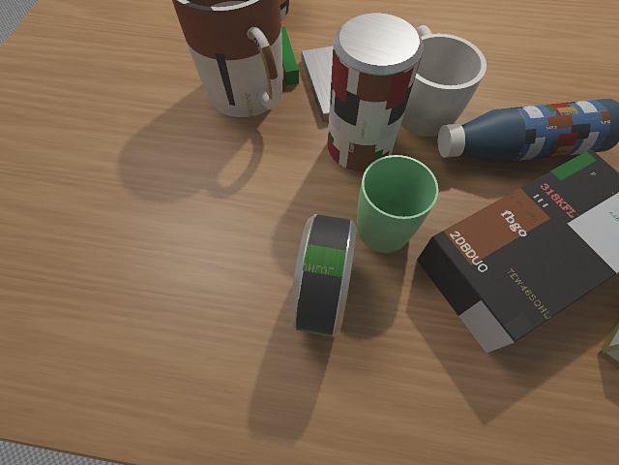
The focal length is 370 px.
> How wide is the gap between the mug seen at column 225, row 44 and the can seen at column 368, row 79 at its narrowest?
Approx. 0.047 m.
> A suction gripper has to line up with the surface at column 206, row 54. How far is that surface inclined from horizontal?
Approx. 89°.
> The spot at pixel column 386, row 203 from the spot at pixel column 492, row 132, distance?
Approx. 0.113 m.
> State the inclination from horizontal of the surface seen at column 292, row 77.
Approx. 90°.
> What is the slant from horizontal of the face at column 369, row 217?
Approx. 89°.
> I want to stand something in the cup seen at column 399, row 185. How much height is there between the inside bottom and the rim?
Approx. 0.066 m.
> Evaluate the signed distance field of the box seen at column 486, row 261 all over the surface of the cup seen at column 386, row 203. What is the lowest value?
Approx. 0.012 m.
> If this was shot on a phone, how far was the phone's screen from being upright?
Approx. 63°.
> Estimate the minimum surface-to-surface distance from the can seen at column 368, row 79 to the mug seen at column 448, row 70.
Approx. 0.015 m.
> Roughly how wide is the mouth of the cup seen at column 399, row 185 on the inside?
Approx. 0.053 m.
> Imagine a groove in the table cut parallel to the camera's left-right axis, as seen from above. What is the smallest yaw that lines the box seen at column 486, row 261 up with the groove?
Approx. 29°.
